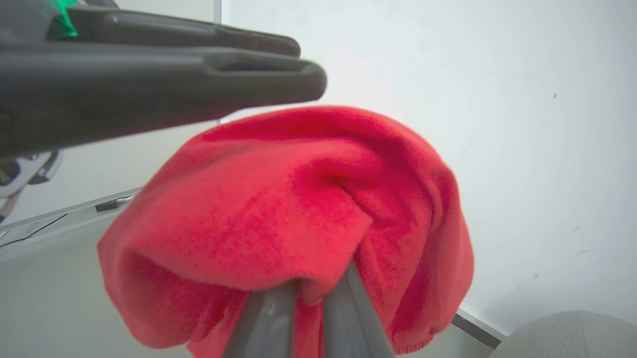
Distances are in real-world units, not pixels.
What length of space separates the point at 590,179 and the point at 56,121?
0.648 m

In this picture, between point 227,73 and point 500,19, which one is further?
point 500,19

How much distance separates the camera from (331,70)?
0.643 metres

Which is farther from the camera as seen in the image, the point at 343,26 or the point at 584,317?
the point at 343,26

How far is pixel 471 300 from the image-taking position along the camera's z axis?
603 mm

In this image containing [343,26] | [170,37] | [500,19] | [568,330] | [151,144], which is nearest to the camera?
[170,37]

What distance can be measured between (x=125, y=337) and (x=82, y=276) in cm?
24.6

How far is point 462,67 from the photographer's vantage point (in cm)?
47.5

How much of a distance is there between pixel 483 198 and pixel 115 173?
1.064 meters

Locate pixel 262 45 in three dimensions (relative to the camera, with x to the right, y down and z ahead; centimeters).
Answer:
(-2.7, -7.0, 11.0)

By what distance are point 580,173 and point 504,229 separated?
165 mm

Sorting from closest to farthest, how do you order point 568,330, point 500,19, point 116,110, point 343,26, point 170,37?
1. point 116,110
2. point 170,37
3. point 568,330
4. point 500,19
5. point 343,26

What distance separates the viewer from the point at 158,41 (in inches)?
3.99

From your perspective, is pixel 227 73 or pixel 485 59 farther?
pixel 485 59

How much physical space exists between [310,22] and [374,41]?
0.662 ft

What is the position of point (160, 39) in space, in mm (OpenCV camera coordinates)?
(-69, -69, 103)

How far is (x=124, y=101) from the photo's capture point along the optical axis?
0.219 ft

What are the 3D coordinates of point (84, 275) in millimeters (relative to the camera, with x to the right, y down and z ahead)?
(-628, 207, 620)

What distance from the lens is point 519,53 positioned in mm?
417

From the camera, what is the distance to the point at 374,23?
0.546 metres

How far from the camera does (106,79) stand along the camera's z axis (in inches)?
2.47

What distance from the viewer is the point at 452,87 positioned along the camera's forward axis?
1.626 feet

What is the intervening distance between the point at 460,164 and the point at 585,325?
339 mm
